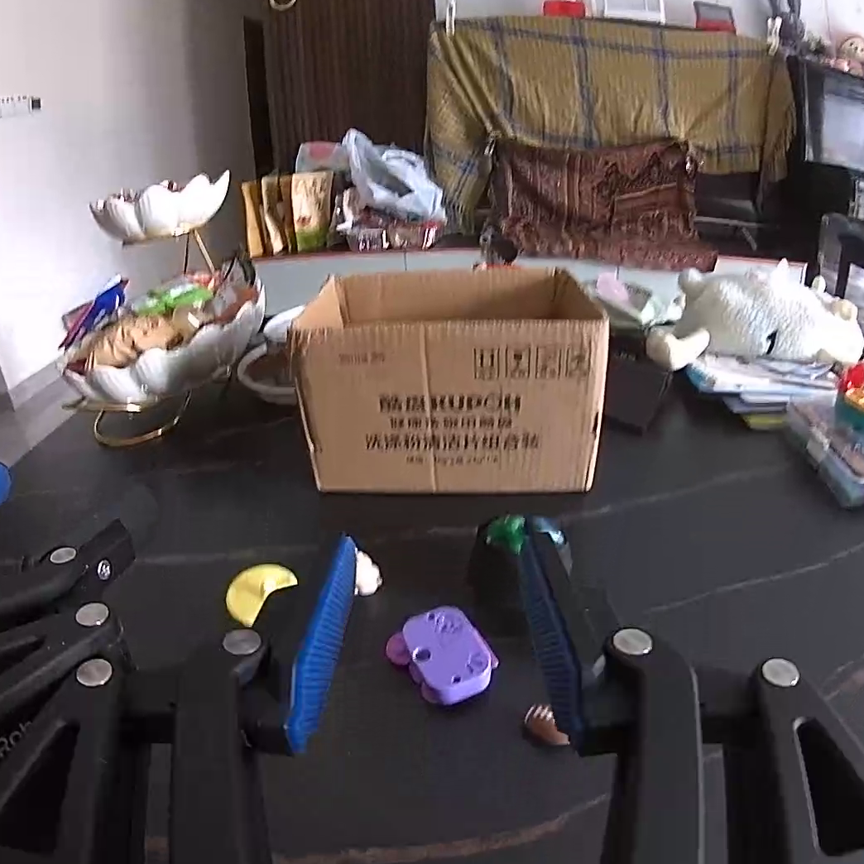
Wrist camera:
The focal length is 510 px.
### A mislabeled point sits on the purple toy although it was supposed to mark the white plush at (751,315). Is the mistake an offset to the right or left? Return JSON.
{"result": "left"}

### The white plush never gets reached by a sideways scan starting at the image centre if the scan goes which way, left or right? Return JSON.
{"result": "left"}

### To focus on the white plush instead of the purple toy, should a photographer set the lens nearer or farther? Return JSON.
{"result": "farther"}

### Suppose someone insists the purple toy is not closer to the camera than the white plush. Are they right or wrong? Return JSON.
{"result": "wrong"}

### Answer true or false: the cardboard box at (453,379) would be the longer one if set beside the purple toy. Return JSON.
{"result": "true"}

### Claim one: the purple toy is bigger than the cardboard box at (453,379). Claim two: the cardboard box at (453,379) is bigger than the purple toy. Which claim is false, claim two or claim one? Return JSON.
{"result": "claim one"}

